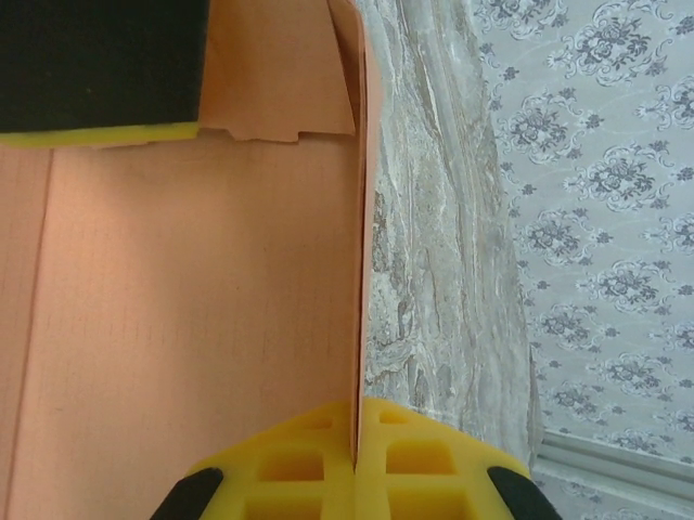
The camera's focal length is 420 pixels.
Q1. Report the depth value at the point at (574, 264). Report lengths in inches. Answer in a sentence.
A1. Along the camera's viewing axis, the point at (574, 264) is 17.7 in out.

Q2. I want the one farther from the camera, the point at (475, 248) or the point at (233, 337). Answer in a sentence.
A2. When the point at (475, 248) and the point at (233, 337) are compared by camera distance, the farther is the point at (475, 248).

Q3. Tell me how far into the scene the point at (665, 215) sits, measured from the camera. Report lengths in inches. Answer in a sentence.
A3. The z-distance from the camera to the point at (665, 215) is 15.0 in.

Q4. Say how much deeper the point at (672, 198) sits than the point at (68, 300). Report lengths in inches. Answer in a sentence.
A4. Depth-wise, the point at (672, 198) exceeds the point at (68, 300) by 9.7 in.

Q5. Judging from the image, how far is the point at (475, 248) from the point at (574, 264) in inches? Answer in a sentence.
A5. distance from the point at (475, 248) to the point at (574, 264) is roughly 6.0 in

Q6. Tell me the distance from the camera to the point at (124, 206). Report lengths in inches. Answer in a sentence.
A6. Seen from the camera, the point at (124, 206) lies at a depth of 4.9 in.

Q7. From the point at (68, 300), how far is the point at (233, 337) in inches? Answer in a sentence.
A7. Measured point to point, the point at (68, 300) and the point at (233, 337) are 2.0 in apart.

Q8. Can you measure the point at (124, 206) to the point at (665, 215) in inches? Answer in a sentence.
A8. The estimated distance from the point at (665, 215) to the point at (124, 206) is 17.2 in.

